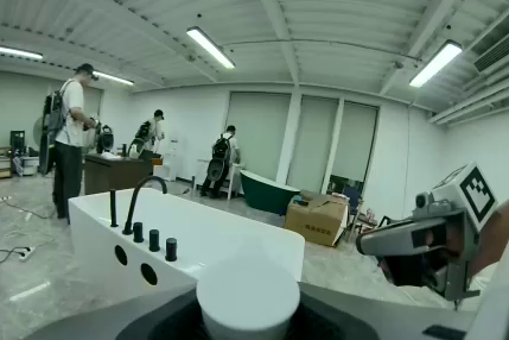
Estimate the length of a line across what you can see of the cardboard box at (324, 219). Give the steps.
Physical span ≈ 78.2 cm
Endpoints: (288, 212), (345, 223)
Span in the image = √((345 − 288)² + (223 − 212)²) = 58 px
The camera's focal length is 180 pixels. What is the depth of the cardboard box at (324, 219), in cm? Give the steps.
Depth = focal length × physical span ÷ span in the image = 180 × 78.2 ÷ 58 = 242.7 cm
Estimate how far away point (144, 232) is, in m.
0.812
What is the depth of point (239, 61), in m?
3.192
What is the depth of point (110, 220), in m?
0.781
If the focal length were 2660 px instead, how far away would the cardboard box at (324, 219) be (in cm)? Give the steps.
Depth = focal length × physical span ÷ span in the image = 2660 × 78.2 ÷ 58 = 3586.4 cm
